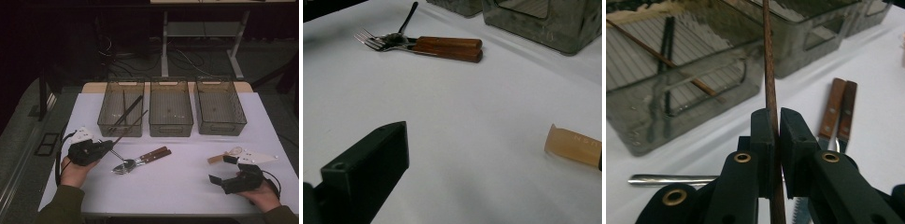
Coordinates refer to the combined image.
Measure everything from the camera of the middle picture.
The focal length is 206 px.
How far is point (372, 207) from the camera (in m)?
0.067
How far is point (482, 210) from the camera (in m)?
0.129
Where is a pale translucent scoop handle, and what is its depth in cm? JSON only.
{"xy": [572, 144], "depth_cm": 13.9}
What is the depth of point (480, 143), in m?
0.163
